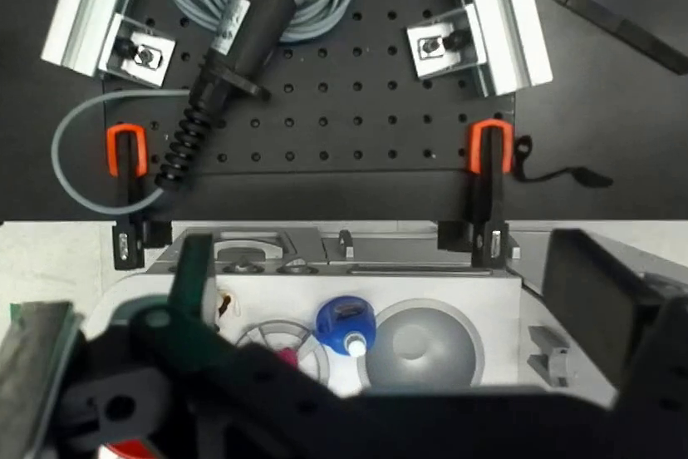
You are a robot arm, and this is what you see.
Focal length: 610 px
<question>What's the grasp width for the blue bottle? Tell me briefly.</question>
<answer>Best guess: 7.8 centimeters.</answer>
